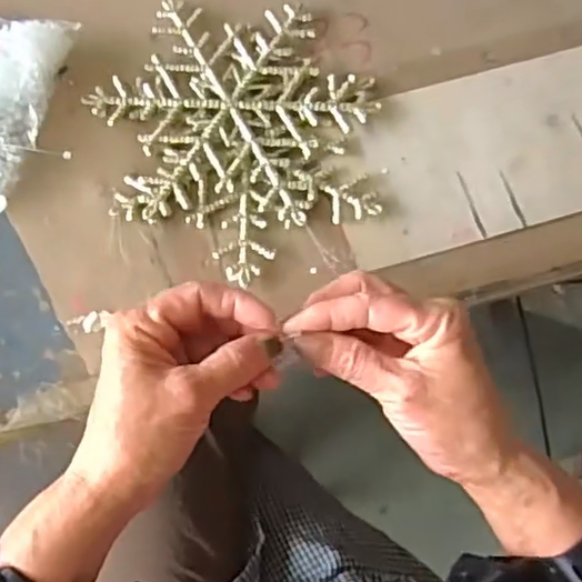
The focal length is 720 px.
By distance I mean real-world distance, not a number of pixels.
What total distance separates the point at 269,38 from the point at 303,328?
9.31 inches

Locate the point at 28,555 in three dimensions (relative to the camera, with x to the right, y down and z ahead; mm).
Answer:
(-118, 118, 305)

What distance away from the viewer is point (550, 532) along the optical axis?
0.35 m

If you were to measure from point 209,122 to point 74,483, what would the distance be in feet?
0.83

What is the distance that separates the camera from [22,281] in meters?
0.43

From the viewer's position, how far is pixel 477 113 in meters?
0.50

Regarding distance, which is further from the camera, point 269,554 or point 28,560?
point 269,554

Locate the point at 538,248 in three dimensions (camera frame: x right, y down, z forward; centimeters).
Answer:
(14.9, -2.5, 46.1)

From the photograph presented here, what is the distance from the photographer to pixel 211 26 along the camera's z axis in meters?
0.50

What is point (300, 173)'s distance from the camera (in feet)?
1.52

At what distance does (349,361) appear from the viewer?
35.6 centimetres

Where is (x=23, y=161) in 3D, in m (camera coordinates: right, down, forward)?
(-0.174, -0.083, 0.454)

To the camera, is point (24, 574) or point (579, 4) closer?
point (24, 574)

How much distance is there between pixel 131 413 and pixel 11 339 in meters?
0.14

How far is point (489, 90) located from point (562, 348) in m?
0.84

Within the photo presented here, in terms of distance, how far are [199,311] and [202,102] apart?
0.19 metres

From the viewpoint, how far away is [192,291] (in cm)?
34.2

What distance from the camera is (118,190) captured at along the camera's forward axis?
45.2 cm

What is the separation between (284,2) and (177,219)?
18.1cm

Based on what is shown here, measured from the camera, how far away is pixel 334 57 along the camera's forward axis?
0.50 m
